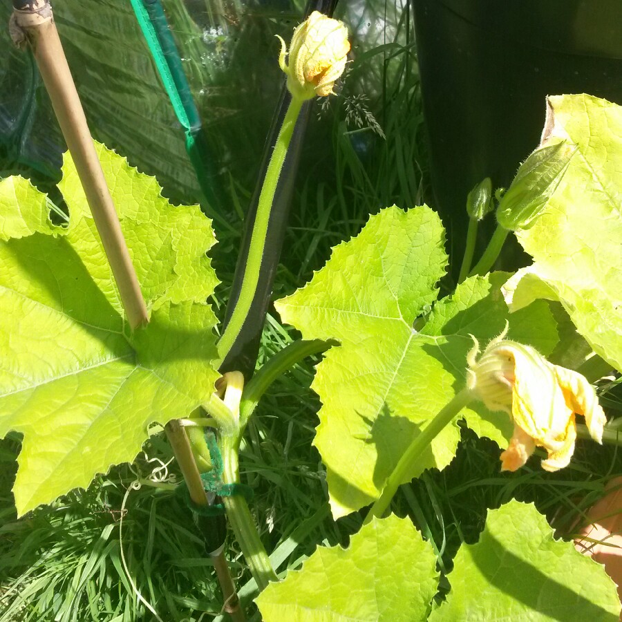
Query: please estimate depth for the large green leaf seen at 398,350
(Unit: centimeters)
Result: Its depth is about 78.1 centimeters.
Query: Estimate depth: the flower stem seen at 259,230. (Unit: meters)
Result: 0.677 meters.
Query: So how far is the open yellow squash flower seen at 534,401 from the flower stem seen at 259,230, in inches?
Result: Best guess: 8.2 inches.
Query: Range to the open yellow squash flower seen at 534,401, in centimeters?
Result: Close to 56.4 centimeters.
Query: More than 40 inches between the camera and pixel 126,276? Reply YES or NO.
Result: NO
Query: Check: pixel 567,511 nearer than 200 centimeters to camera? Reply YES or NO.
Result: YES
